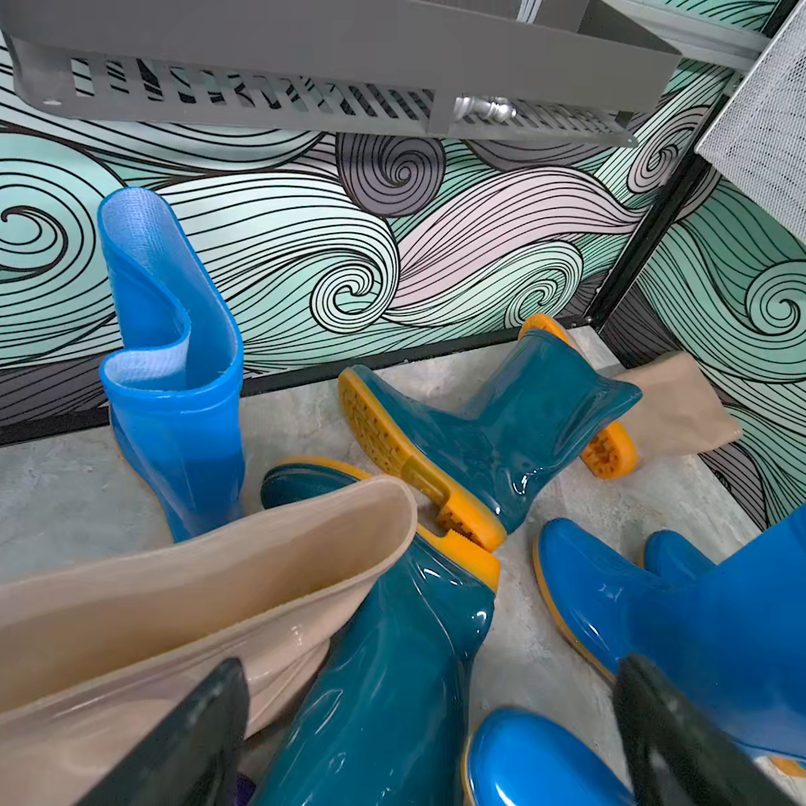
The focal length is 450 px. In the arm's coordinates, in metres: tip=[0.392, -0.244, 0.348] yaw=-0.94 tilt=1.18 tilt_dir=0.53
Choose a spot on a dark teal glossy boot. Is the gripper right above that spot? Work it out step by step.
Dark teal glossy boot: at (371, 748)
Going straight down, the gripper lands at: (336, 771)
Gap right in the picture ≈ 0.022 m
Gap up in the picture ≈ 0.012 m
Picture right, in the arm's axes = (cos(yaw), sin(yaw)) = (cos(-0.94), sin(-0.94)) = (0.590, -0.808)
Picture up, in the arm's axes = (-sin(yaw), cos(yaw)) = (0.808, 0.590)
Move = gap right × picture right + gap up × picture up = 0.022 × (0.590, -0.808) + 0.012 × (0.808, 0.590) = (0.023, -0.011) m
Goal = tip + move = (0.392, -0.244) + (0.023, -0.011) = (0.415, -0.255) m
Length of the move = √(0.023² + (-0.011)²) = 0.025 m
Lined up (within 0.02 m)? 0.025 ≥ 0.02, so no
